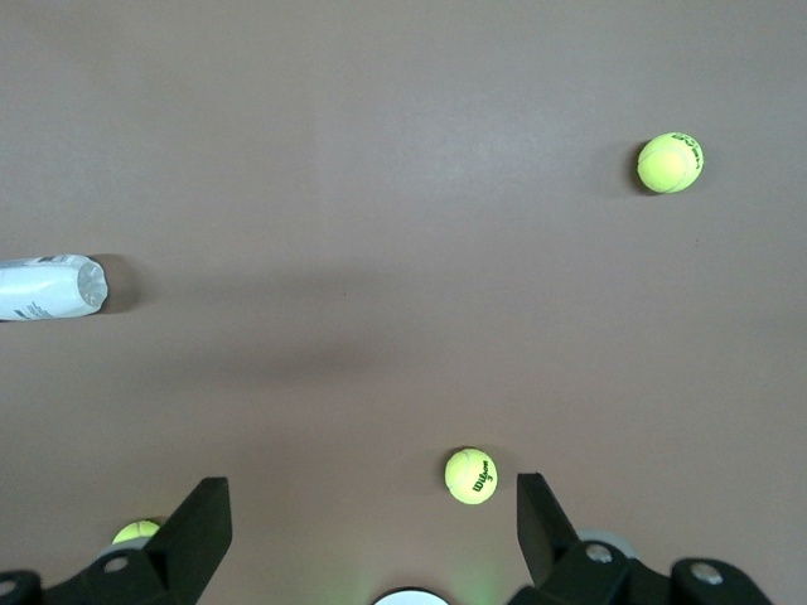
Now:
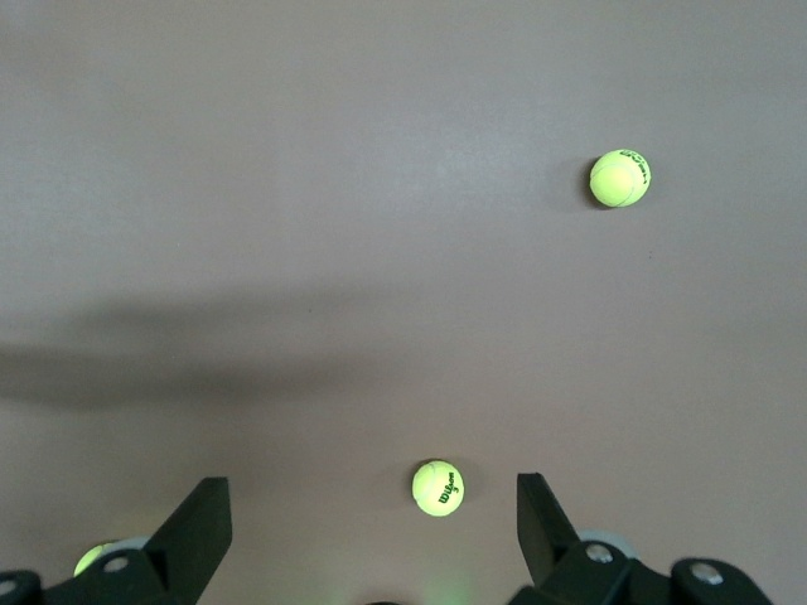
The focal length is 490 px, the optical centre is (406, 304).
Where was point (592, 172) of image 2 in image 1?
[640, 156]
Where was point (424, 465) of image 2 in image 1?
[457, 453]
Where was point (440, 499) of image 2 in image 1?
[474, 487]
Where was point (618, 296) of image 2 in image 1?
[661, 286]
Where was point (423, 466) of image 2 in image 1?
[456, 454]
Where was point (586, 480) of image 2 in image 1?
[621, 472]
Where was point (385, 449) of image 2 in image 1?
[417, 435]
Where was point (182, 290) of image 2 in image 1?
[217, 271]
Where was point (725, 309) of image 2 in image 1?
[773, 301]
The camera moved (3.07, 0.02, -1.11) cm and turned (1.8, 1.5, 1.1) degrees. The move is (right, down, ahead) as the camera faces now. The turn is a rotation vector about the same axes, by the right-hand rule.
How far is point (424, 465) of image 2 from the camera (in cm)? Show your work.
Match in image 1: (457, 453)
Lens distortion: small
Without the rotation = (457, 453) rotated by (-1.8, -1.5, -1.1) degrees = (448, 469)
Shift in x = 448 - 424 = 24 px
Pixels from centre = 448 - 406 = 42 px
Depth = (focal length × move right - pixels from centre × move ahead) / shift = (490 × 3.07 - 42 × (-1.11)) / 24 = (1504.3 - (-46.62)) / 24 = 1550.92 / 24 = 64.6 cm
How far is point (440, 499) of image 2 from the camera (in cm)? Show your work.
Match in image 1: (474, 487)
Lens distortion: small
Without the rotation = (474, 487) rotated by (-1.8, -1.5, -1.1) degrees = (465, 503)
Shift in x = 465 - 440 = 25 px
Pixels from centre = 465 - 406 = 59 px
Depth = (focal length × move right - pixels from centre × move ahead) / shift = (490 × 3.07 - 59 × (-1.11)) / 25 = (1504.3 - (-65.49)) / 25 = 1569.79 / 25 = 62.8 cm
